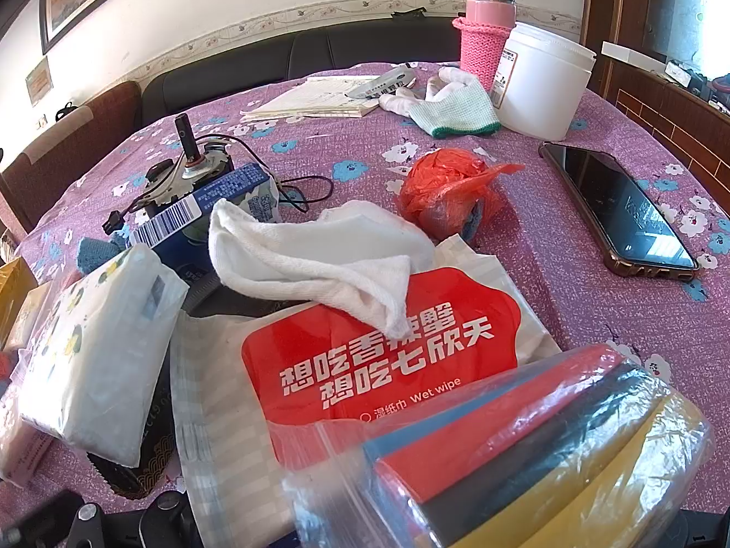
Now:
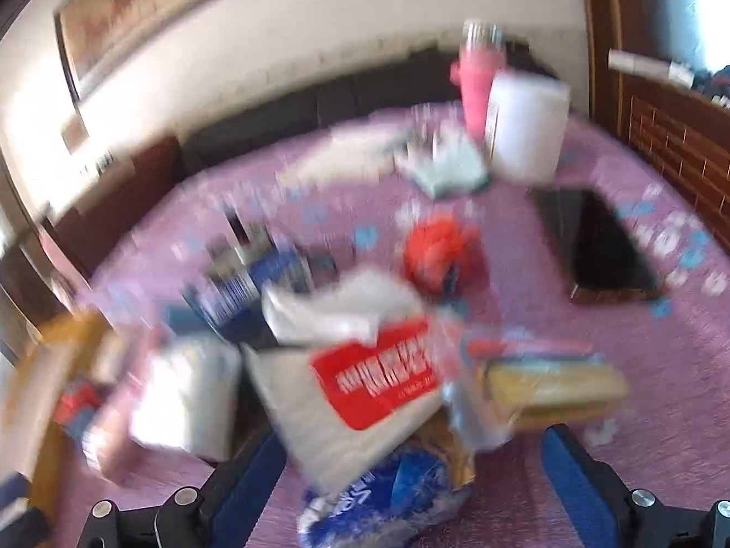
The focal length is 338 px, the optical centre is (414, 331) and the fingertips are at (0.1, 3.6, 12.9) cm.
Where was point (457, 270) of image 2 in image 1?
[479, 211]
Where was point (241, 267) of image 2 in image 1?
[184, 187]
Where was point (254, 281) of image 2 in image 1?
[201, 205]
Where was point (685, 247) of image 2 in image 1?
[713, 232]
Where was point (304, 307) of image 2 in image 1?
[267, 239]
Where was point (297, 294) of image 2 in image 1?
[258, 222]
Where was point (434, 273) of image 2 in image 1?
[454, 210]
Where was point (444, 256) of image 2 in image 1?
[466, 192]
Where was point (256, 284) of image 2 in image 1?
[202, 208]
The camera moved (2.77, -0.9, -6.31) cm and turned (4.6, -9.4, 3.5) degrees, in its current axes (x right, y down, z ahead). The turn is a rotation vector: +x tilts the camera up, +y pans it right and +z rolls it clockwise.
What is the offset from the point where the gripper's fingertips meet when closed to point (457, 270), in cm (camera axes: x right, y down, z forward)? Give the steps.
Match in image 1: (479, 211)
Lens distortion: small
Without the rotation = (479, 211) rotated by (-4.6, 9.4, -3.5) degrees = (529, 231)
Shift in x = 529 - 457 = 72 px
Pixels from centre = 529 - 414 = 115 px
Depth = (focal length * move right - pixels from centre * move ahead) / shift = (338 * 2.77 - 115 * (-6.31)) / 72 = (936.26 - (-725.65)) / 72 = 1661.91 / 72 = 23.1 cm
Right of the camera = (x - centre x) * depth / focal length = (457 - 414) * 23.1 / 338 = 2.9 cm
Down from the camera = (y - centre y) * depth / focal length = (270 - 331) * 23.1 / 338 = -4.2 cm
From the fingertips = (right, down, depth) - fingertips = (2.9, -4.2, 23.1) - (0.1, 3.6, 12.9) = (2.8, -7.8, 10.2) cm
If I closed now, would that point be between the fingertips? no
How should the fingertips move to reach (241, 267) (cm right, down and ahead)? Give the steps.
Match in image 1: (184, 187)
Lens distortion: too large to triangulate
Estimated depth ~ 21.9 cm
Right of the camera ~ -12.6 cm
Down from the camera ~ -4.6 cm
From the fingertips = (right, down, depth) - fingertips = (-12.6, -4.6, 21.9) - (0.1, 3.6, 12.9) = (-12.7, -8.2, 9.0) cm
If I closed now, would that point be between the fingertips? no
